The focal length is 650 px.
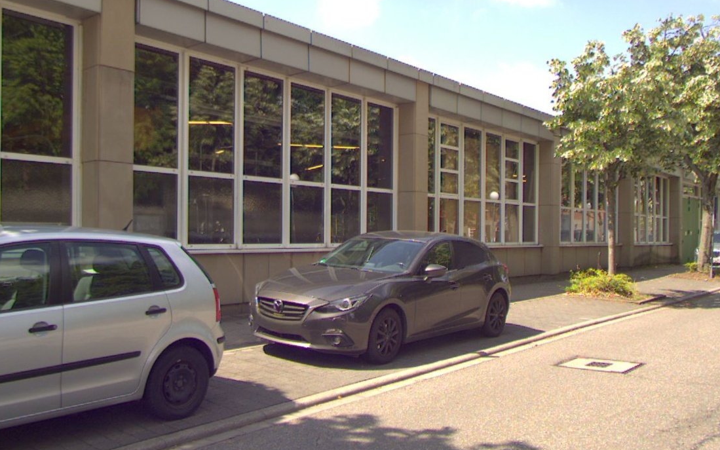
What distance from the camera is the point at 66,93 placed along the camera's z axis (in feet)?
27.8

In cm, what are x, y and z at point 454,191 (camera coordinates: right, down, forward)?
(242, -82, 1691)

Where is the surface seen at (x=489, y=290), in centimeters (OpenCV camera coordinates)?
(185, 91, 950)

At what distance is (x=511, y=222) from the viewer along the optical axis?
19.9 meters

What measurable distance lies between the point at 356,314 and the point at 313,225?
24.2ft

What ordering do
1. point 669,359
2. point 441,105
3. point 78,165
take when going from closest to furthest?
point 669,359 < point 78,165 < point 441,105

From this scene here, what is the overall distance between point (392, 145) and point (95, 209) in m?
7.76

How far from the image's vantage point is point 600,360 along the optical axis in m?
7.78

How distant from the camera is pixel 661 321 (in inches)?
438

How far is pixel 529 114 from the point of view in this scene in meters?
19.2

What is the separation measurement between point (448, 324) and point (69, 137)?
5724mm

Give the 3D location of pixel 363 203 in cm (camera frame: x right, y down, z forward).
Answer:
(5, -44, 1377)

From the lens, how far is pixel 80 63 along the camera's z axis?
858 cm

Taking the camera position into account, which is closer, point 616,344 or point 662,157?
point 616,344

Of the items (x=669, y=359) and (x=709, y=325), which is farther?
(x=709, y=325)

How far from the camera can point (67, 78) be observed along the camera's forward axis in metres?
8.51

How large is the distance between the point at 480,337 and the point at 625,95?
726 cm

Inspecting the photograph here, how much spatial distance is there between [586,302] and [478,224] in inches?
188

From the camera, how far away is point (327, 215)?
42.2ft

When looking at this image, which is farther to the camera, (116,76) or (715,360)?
(116,76)

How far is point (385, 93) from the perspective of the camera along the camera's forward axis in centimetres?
1434

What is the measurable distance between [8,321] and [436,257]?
634 cm

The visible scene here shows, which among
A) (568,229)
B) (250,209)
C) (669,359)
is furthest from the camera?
(568,229)
